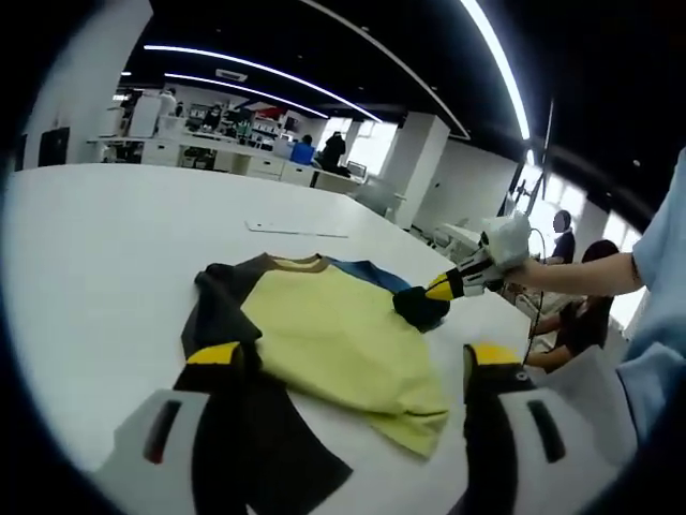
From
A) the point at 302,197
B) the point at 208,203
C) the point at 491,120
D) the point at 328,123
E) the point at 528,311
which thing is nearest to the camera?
the point at 208,203

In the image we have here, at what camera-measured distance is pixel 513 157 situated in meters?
3.602

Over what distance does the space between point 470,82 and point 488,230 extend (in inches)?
133.52

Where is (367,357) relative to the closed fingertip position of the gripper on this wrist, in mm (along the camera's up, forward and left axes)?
(-72, 118, -20)

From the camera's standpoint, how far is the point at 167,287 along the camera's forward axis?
21.8cm

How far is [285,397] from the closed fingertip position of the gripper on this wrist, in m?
0.113

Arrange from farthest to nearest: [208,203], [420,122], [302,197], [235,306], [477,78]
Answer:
1. [420,122]
2. [477,78]
3. [302,197]
4. [208,203]
5. [235,306]

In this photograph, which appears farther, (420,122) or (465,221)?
(420,122)

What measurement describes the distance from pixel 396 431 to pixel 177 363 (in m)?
0.219

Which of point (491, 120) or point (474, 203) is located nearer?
point (491, 120)

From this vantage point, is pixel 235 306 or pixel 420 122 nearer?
pixel 235 306

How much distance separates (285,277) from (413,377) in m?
0.232

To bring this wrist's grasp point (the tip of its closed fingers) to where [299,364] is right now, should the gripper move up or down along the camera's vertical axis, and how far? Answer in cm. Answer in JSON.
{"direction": "down", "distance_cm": 5.7}

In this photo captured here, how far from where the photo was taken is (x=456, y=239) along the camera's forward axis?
244.0cm

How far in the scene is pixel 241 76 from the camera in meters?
3.792

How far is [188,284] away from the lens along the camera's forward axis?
243 millimetres

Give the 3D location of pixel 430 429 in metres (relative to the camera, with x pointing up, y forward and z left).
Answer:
(-0.172, 0.160, -0.076)

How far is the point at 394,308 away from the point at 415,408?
0.205 meters

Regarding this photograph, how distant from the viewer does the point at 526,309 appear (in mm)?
1283

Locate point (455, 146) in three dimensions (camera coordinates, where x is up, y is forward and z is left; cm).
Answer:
(247.6, 447.9, -240.2)

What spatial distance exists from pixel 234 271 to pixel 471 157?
5353 mm

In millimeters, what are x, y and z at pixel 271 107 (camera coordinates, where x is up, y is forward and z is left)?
(4302, 5419, 2398)

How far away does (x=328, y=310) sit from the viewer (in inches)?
12.24

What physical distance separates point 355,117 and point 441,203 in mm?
3418

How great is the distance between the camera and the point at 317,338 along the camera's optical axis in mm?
248

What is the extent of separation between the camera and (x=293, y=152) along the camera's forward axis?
7.961 ft

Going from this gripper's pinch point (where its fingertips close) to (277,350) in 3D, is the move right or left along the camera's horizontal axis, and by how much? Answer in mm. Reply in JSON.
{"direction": "left", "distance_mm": 72}
